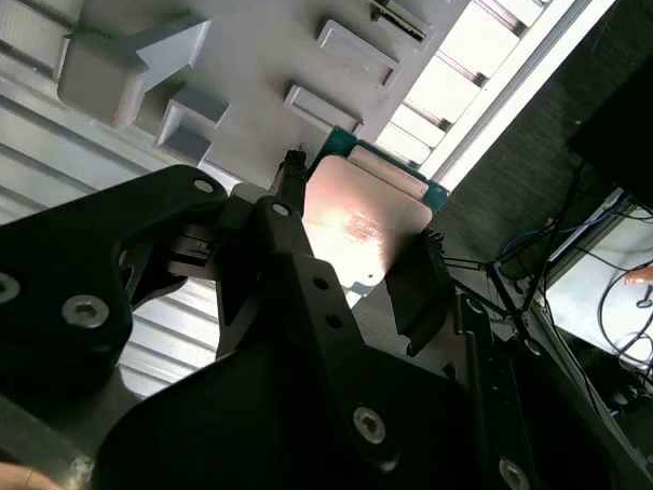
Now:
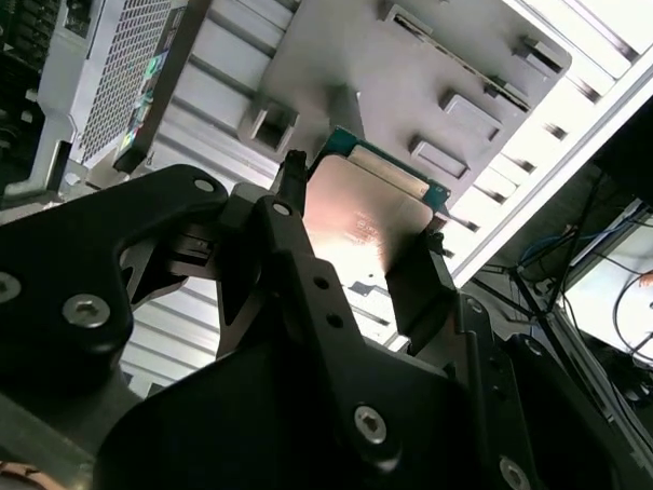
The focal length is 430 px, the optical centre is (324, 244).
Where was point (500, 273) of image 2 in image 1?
[476, 269]
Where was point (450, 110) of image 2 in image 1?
[325, 43]
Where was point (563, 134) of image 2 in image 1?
[484, 80]
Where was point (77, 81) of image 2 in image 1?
out of view
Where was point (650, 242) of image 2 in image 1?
[635, 236]
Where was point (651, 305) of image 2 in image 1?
[638, 304]
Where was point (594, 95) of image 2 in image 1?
[519, 27]
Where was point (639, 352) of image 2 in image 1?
[626, 353]
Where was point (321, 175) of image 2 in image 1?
moved
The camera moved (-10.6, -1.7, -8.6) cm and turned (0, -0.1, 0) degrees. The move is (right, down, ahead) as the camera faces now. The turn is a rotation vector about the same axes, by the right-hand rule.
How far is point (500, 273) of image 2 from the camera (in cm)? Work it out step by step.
Same point in image 1: (476, 269)
Lens distortion: small
Corrected for the turn = (476, 269) rotated by (0, 0.1, 0) degrees = (477, 269)
Shift in x = 477 - 500 = -23 px
Pixels from centre = 477 - 324 = 153 px
Depth = (focal length · move right - pixels from centre · move ahead) / shift = (430 · (-10.6) - 153 · (-8.6)) / (-23) = (-4558 - (-1315.8)) / (-23) = -3242.2 / (-23) = 141.0 cm
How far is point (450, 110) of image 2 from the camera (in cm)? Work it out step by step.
Same point in image 1: (325, 43)
Lens distortion: small
Corrected for the turn = (325, 43) rotated by (0, 0.1, 0) degrees = (326, 43)
Shift in x = 326 - 450 = -124 px
Pixels from centre = 326 - 324 = 2 px
Depth = (focal length · move right - pixels from centre · move ahead) / shift = (430 · (-10.6) - 2 · (-8.6)) / (-124) = (-4558 - (-17.2)) / (-124) = -4540.8 / (-124) = 36.6 cm
